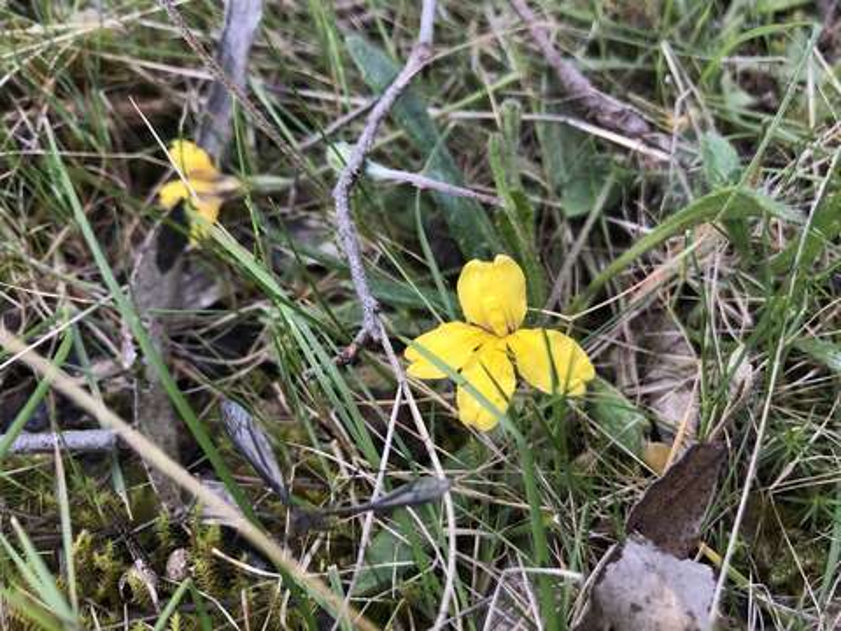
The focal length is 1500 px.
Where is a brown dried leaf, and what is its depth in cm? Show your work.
Location: (678, 502)
Opposite edges: (652, 542), (715, 444)
Apparent size = √((715 - 652)² + (542 - 444)²) = 117 px
Actual size ≈ 1.9 cm
Distance = focal length × actual size / apparent size = 1500 × 1.9 / 117 = 24.4 cm
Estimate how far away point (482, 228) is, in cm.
29.0
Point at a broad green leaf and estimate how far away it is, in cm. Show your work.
Location: (430, 149)
Opposite edges: (356, 35), (489, 256)
Apparent size = √((489 - 356)² + (256 - 35)²) = 258 px
Actual size ≈ 5.2 cm
Distance = focal length × actual size / apparent size = 1500 × 5.2 / 258 = 30.2 cm
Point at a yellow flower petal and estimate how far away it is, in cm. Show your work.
Location: (542, 365)
Opposite edges: (507, 337), (587, 381)
Apparent size = √((587 - 507)² + (381 - 337)²) = 91 px
Actual size ≈ 1.5 cm
Distance = focal length × actual size / apparent size = 1500 × 1.5 / 91 = 24.7 cm
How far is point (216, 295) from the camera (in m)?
0.304
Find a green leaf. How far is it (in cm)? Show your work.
Location: (685, 221)
Opposite edges: (573, 302), (764, 195)
Apparent size = √((764 - 573)² + (302 - 195)²) = 219 px
Actual size ≈ 3.8 cm
Distance = focal length × actual size / apparent size = 1500 × 3.8 / 219 = 26.0 cm
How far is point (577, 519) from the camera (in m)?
0.252
